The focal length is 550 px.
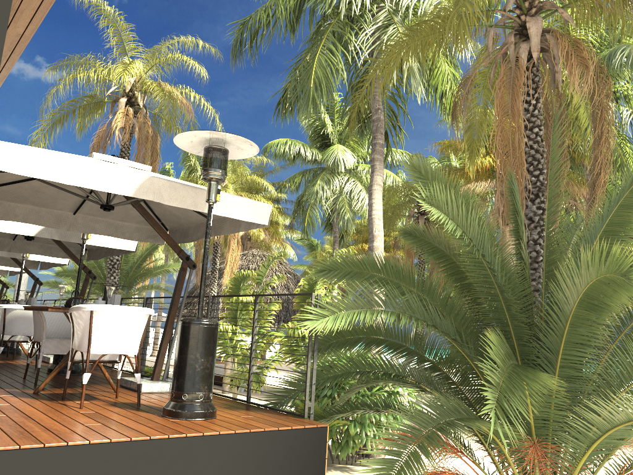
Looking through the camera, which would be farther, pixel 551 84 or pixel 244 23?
pixel 244 23

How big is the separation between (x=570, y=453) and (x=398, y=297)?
195 centimetres

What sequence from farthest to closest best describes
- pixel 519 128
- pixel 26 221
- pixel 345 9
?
pixel 345 9, pixel 519 128, pixel 26 221

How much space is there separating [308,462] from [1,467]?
2021 millimetres

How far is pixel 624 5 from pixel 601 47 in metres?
14.3

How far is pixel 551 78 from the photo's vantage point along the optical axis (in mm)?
8529

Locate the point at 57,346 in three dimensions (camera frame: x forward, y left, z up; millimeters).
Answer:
(5477, 2591, -1195)

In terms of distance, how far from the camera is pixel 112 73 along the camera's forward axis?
1745 centimetres

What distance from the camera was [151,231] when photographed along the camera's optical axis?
7.05 metres

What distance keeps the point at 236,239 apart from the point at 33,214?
1541cm

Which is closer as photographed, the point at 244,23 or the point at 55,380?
the point at 55,380

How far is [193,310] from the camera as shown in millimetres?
22848

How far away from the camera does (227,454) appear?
3.59 m

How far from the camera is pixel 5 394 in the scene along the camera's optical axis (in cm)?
459

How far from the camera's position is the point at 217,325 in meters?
4.21

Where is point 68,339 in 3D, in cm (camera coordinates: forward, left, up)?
(556, 252, -114)

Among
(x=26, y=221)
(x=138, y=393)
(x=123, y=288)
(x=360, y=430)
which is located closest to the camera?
(x=138, y=393)

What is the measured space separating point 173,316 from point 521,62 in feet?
18.9

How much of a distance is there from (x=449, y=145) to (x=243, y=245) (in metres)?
14.3

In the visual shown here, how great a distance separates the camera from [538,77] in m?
8.09

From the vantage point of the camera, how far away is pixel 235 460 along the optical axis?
11.9 feet

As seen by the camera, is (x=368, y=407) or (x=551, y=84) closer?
(x=368, y=407)

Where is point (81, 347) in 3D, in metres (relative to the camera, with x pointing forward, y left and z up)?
(4.34, 1.86, -0.95)
